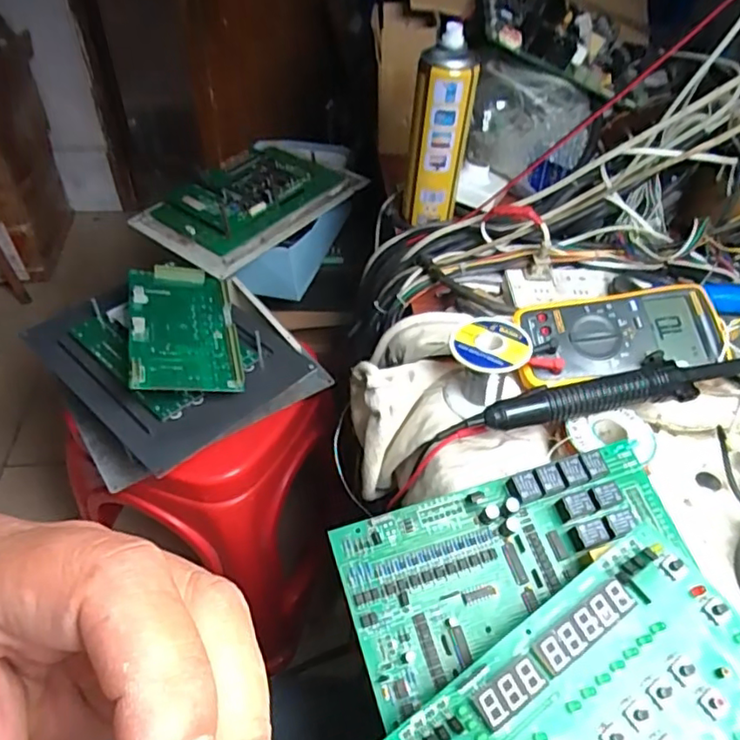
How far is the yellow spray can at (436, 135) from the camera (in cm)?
67.4
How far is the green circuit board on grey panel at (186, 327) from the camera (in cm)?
70.5
